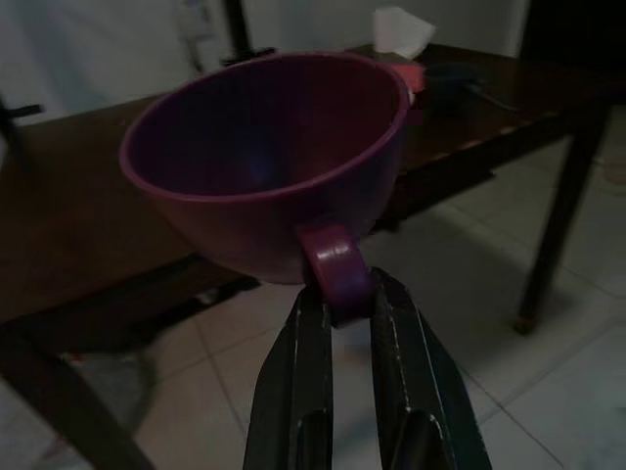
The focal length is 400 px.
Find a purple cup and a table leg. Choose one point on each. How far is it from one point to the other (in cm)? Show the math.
Purple cup: pixel (268, 161), depth ≈ 17.8 cm
Table leg: pixel (533, 294), depth ≈ 92.3 cm
Gap across the image ≈ 55.2 cm
Depth gap = 92.3 - 17.8 = 74.5 cm
Distance = sqrt(gap across the image^2 + depth gap^2) = sqrt(55.2^2 + 74.5^2) = 92.7 cm
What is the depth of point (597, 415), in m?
0.834
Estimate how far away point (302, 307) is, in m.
0.089
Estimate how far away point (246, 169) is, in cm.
17.6
